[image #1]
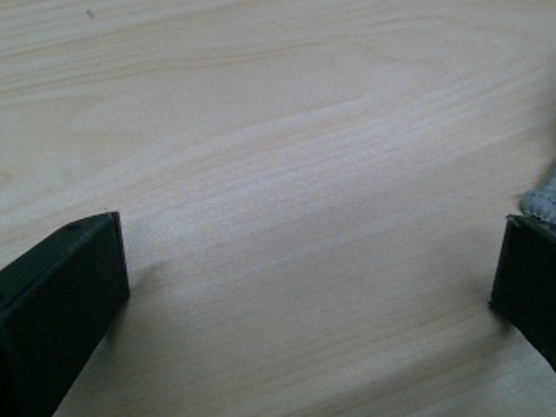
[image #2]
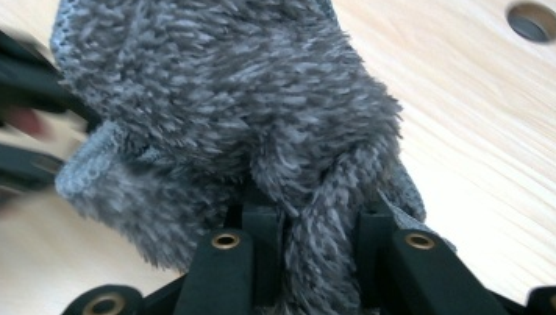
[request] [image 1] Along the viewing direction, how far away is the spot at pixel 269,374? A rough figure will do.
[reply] About 9 cm from the camera.
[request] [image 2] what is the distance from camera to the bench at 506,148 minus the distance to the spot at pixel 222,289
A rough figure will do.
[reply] The bench at 506,148 is farther by 19 cm.
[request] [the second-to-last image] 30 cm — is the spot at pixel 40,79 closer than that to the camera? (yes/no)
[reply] Yes.
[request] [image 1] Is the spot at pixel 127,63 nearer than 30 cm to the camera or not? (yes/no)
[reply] Yes.
